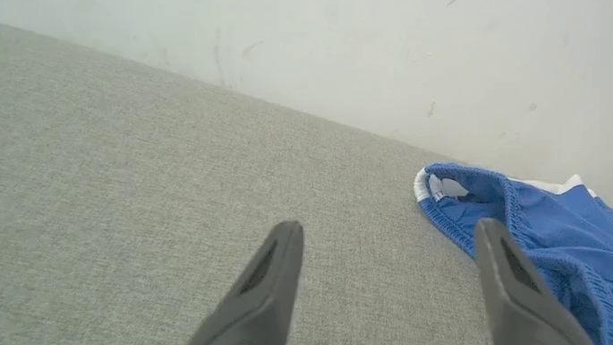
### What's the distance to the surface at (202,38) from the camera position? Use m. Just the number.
0.538

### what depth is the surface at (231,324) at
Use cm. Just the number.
7.8

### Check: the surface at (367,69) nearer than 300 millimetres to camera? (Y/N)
N

